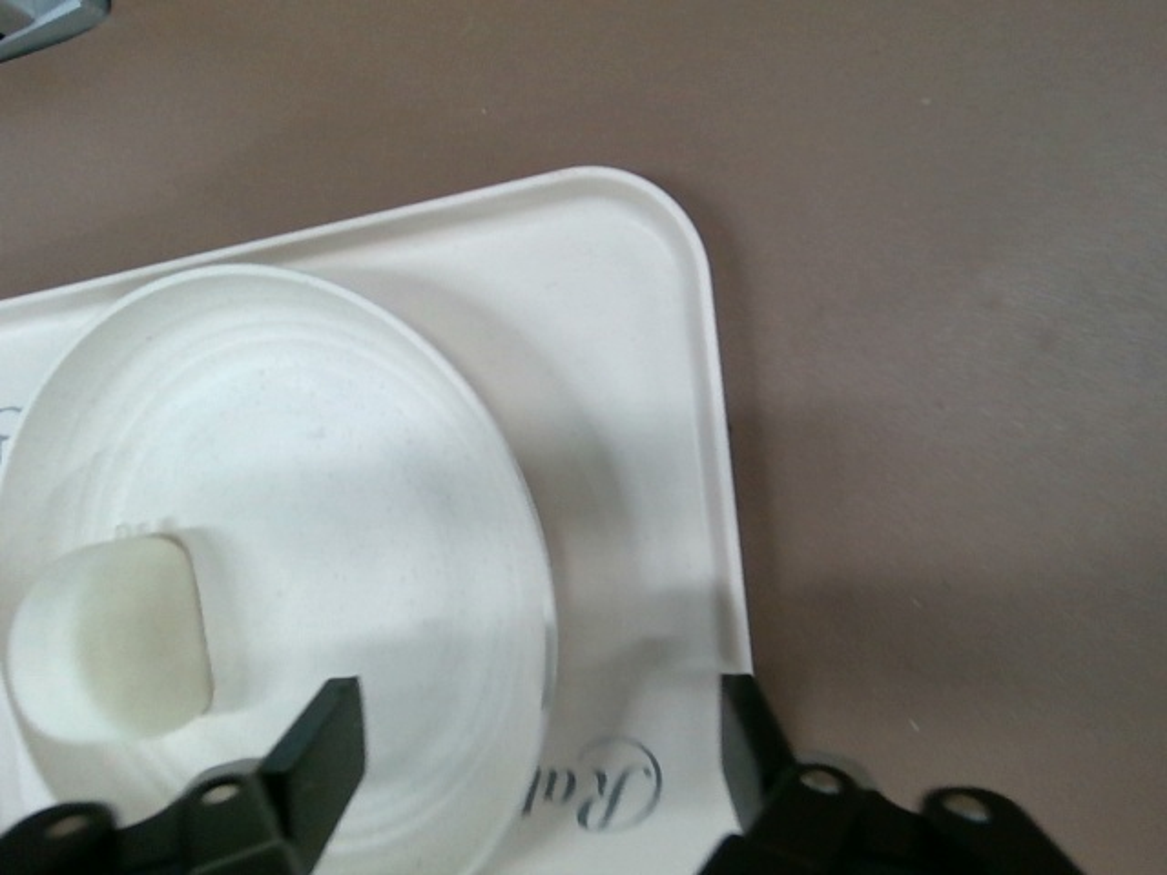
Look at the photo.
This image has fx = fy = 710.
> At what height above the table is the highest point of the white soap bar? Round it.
0.05 m.
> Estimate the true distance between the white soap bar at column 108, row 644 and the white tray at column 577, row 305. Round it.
0.17 m.
